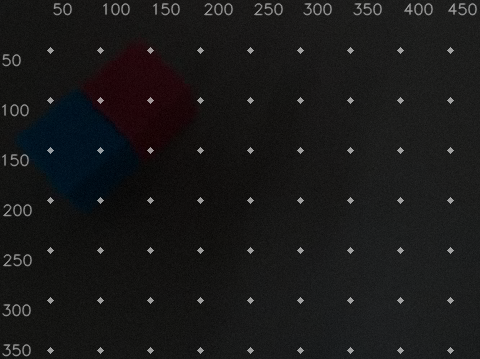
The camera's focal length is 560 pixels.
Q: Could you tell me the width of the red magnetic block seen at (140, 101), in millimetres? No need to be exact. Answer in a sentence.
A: The estimated width of the red magnetic block seen at (140, 101) is 45 mm.
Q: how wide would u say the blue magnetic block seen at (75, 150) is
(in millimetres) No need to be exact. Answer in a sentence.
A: The breadth of the blue magnetic block seen at (75, 150) is about 44 mm.
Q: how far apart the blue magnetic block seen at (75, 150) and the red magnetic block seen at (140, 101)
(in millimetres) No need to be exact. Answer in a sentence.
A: The direct distance between the blue magnetic block seen at (75, 150) and the red magnetic block seen at (140, 101) works out to 33 mm.
